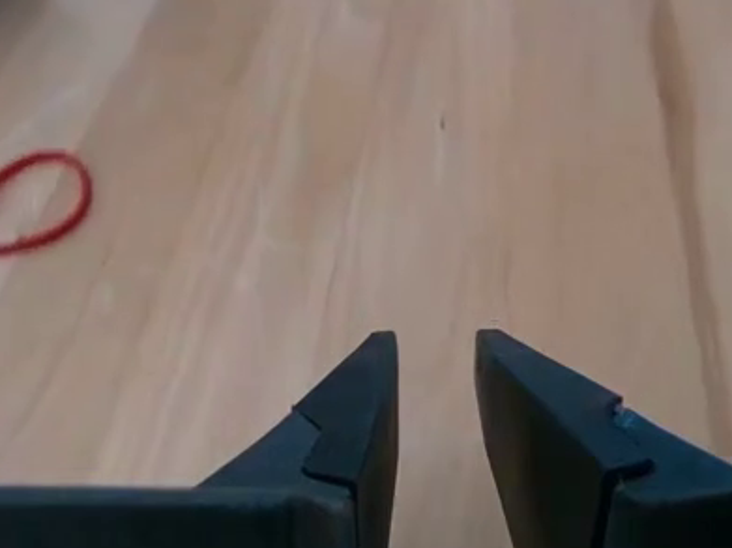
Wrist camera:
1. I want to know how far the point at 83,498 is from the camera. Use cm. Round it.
4 centimeters
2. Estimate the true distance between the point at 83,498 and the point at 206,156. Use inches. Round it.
7 inches
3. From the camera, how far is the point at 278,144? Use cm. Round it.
19 centimeters
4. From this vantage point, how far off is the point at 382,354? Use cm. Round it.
9 centimeters
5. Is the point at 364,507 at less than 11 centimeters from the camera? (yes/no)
yes
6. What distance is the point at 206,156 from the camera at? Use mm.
192 millimeters
